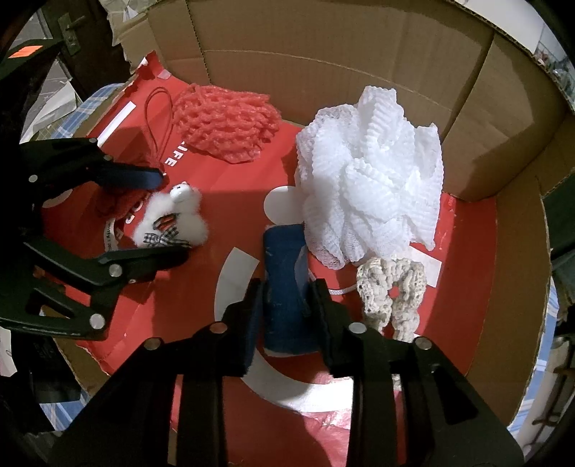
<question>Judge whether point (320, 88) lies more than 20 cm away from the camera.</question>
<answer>No</answer>
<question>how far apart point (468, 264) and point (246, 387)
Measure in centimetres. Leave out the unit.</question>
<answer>17.1</answer>
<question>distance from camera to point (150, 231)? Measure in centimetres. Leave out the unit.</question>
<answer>13.4</answer>
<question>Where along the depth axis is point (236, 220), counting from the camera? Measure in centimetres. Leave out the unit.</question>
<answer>14.9</answer>
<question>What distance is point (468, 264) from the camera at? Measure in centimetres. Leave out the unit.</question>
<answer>11.9</answer>
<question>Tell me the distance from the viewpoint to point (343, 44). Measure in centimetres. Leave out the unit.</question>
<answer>9.8</answer>
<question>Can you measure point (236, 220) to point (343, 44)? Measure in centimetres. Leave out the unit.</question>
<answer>13.7</answer>
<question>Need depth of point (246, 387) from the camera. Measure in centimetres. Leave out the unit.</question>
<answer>10.7</answer>
